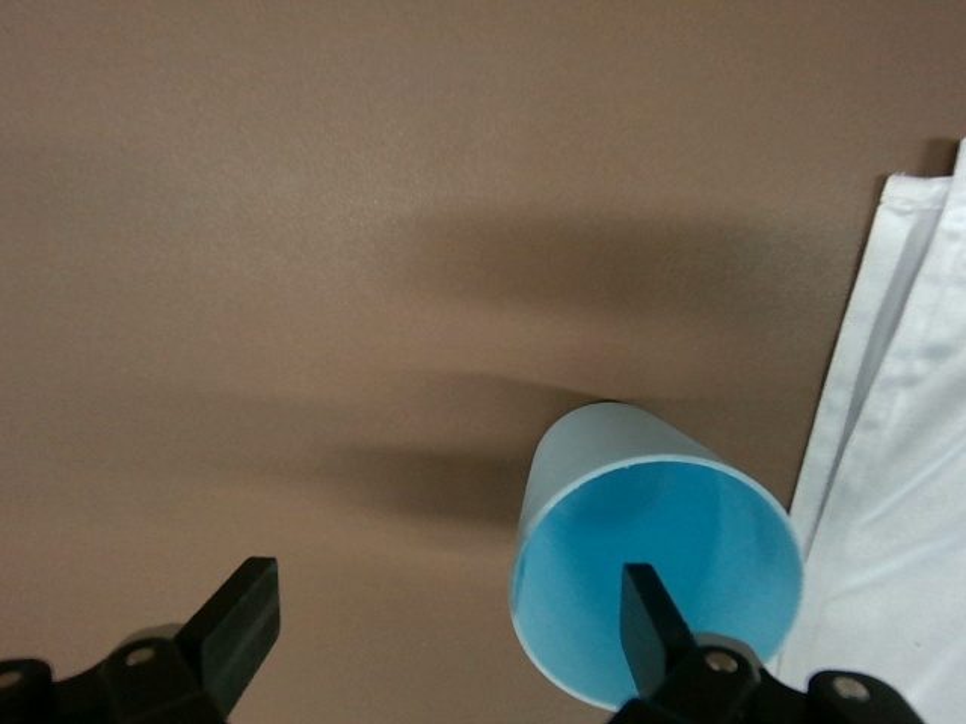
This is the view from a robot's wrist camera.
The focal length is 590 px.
> What is the current distance between the fingertips and the cloth seen at column 880, row 496?
Approx. 7.0 inches.
> What is the fingertip distance to the blue cup seen at column 622, row 489?
Approx. 3.8 inches.
